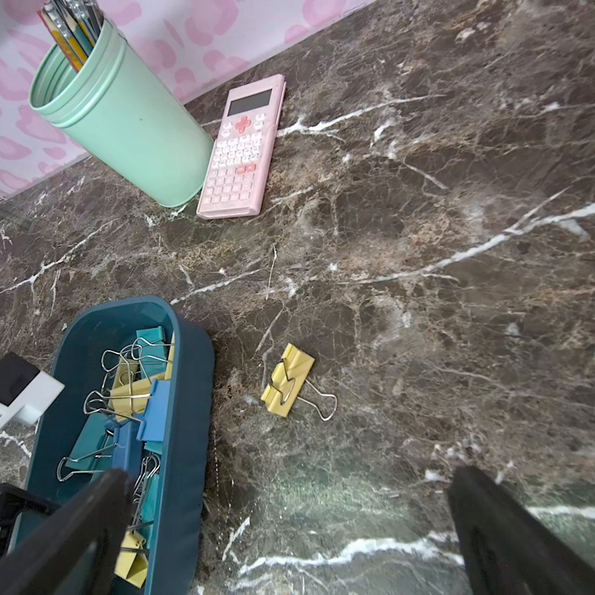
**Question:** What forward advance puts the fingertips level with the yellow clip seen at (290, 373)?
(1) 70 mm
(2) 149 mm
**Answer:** (2) 149 mm

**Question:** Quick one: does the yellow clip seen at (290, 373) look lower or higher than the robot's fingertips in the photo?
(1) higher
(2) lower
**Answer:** (1) higher

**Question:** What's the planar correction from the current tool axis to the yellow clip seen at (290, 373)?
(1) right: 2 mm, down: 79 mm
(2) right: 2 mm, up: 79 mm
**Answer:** (1) right: 2 mm, down: 79 mm

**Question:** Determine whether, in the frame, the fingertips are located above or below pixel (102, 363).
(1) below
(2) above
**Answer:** (1) below

